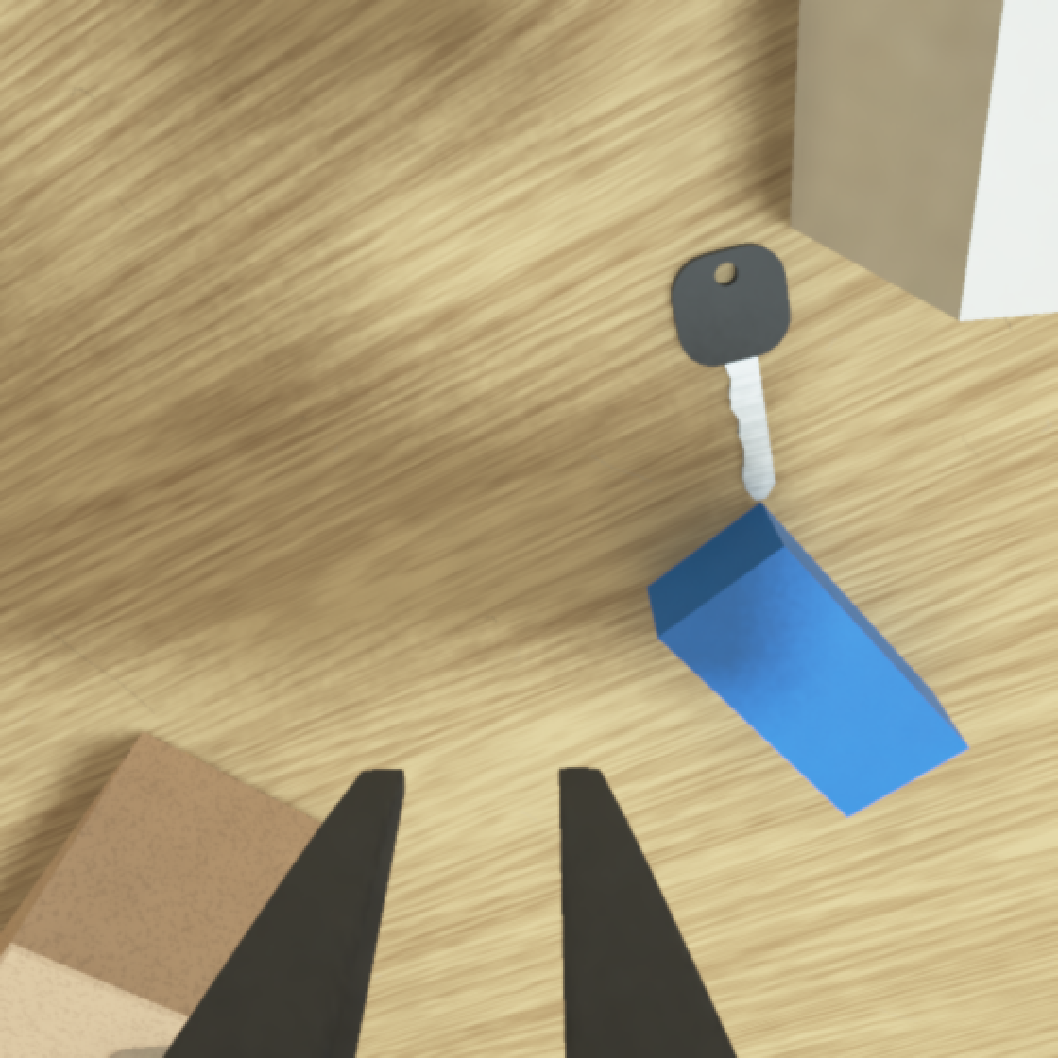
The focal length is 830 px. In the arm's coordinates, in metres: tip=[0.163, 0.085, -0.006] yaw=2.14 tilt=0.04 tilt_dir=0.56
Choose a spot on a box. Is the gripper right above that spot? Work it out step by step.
Box: pixel (140, 907)
Going straight down, the gripper lands at: (502, 541)
Error right in the image ≈ -0.075 m
Error up in the image ≈ -0.061 m
Image right, in the arm's axes = (cos(yaw), sin(yaw)) = (cos(2.14), sin(2.14)) = (-0.539, 0.842)
Image up, in the arm's axes = (-sin(yaw), cos(yaw)) = (-0.842, -0.539)
Move = error right × image right + error up × image up = -0.075 × (-0.539, 0.842) + (-0.061) × (-0.842, -0.539) = (0.092, -0.030) m
Goal = tip + move = (0.163, 0.085) + (0.092, -0.030) = (0.255, 0.055) m
Distance to move = √(0.092² + (-0.030)²) = 0.097 m
Lined up (within 0.02 m)? 0.097 ≥ 0.02, so no
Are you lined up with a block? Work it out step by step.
Block: pixel (802, 664)
Going straight down, the gripper lands at: (502, 541)
Error right in the image ≈ 0.061 m
Error up in the image ≈ -0.019 m
Image right, in the arm's axes = (cos(yaw), sin(yaw)) = (cos(2.14), sin(2.14)) = (-0.539, 0.842)
Image up, in the arm's axes = (-sin(yaw), cos(yaw)) = (-0.842, -0.539)
Move = error right × image right + error up × image up = 0.061 × (-0.539, 0.842) + (-0.019) × (-0.842, -0.539) = (-0.017, 0.062) m
Goal = tip + move = (0.163, 0.085) + (-0.017, 0.062) = (0.146, 0.147) m
Distance to move = √((-0.017)² + 0.062²) = 0.064 m
Lined up (within 0.02 m)? 0.064 ≥ 0.02, so no
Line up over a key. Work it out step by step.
Key: pixel (735, 337)
Going straight down, the gripper lands at: (502, 541)
Error right in the image ≈ 0.046 m
Error up in the image ≈ 0.043 m
Image right, in the arm's axes = (cos(yaw), sin(yaw)) = (cos(2.14), sin(2.14)) = (-0.539, 0.842)
Image up, in the arm's axes = (-sin(yaw), cos(yaw)) = (-0.842, -0.539)
Move = error right × image right + error up × image up = 0.046 × (-0.539, 0.842) + 0.043 × (-0.842, -0.539) = (-0.061, 0.016) m
Goal = tip + move = (0.163, 0.085) + (-0.061, 0.016) = (0.102, 0.101) m
Distance to move = √((-0.061)² + 0.016²) = 0.063 m
Lined up before moving (within 0.02 m)? 0.063 ≥ 0.02, so no
